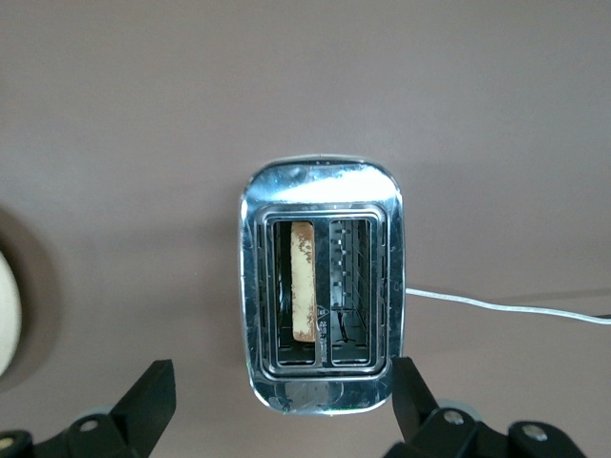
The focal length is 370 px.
### what is distance of the toaster at (322, 191) to the camera
I need it in meters.
0.329 m.

### Less than 0.7 m between the lens and the toast at (303, 282)?
Yes.

### How far is the toast at (303, 282) away from the toaster at (322, 191), in meters?
0.085 m.

### Please verify whether the lens is less than 0.85 m from pixel (555, 396).
Yes.

